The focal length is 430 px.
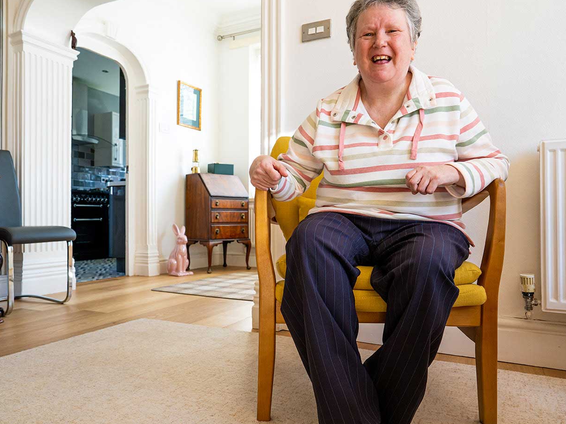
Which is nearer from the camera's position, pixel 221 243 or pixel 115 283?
pixel 115 283

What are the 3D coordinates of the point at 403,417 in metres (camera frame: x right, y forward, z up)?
(0.25, 0.88, -0.42)

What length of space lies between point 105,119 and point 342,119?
648cm

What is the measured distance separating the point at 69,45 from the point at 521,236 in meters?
3.26

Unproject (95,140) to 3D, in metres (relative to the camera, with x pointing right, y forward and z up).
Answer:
(-2.89, 6.51, 1.10)

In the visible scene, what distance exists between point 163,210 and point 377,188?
335 centimetres

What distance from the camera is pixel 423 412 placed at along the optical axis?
114 cm

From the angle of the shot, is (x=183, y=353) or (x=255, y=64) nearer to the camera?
(x=183, y=353)

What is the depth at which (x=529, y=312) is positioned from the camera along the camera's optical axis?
1569 mm

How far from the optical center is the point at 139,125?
13.2ft

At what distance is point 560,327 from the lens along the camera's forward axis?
154 centimetres

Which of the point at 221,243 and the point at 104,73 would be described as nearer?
the point at 221,243

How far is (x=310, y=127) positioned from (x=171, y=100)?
11.2 feet

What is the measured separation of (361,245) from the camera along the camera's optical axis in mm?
1062

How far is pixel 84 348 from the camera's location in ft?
5.47

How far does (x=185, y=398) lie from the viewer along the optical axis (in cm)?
120

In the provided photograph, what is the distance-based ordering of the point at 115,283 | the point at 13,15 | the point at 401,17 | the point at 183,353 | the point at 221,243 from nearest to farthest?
the point at 401,17 → the point at 183,353 → the point at 13,15 → the point at 115,283 → the point at 221,243

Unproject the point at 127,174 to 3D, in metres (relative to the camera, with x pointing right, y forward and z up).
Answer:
(-1.46, 3.98, 0.35)

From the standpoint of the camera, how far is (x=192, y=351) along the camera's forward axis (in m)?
1.64

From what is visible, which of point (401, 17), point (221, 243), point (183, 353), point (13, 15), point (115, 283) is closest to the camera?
point (401, 17)

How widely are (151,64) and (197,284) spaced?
2159 mm

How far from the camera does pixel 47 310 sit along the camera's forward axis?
8.01ft

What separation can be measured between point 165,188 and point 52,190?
4.00 feet
